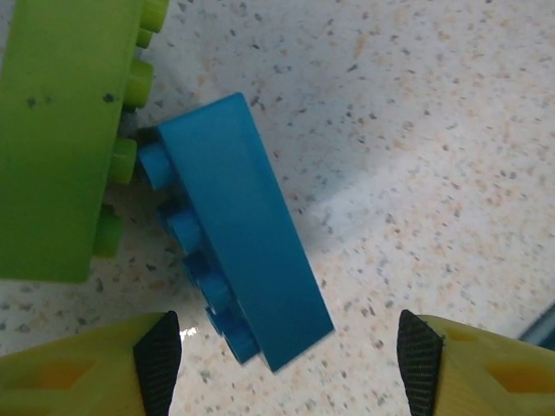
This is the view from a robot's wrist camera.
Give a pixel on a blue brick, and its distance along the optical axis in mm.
238,224, 86 millimeters
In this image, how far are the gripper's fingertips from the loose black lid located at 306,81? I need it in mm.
no loose black lid in view
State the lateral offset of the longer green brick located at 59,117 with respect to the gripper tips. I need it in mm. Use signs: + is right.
-40
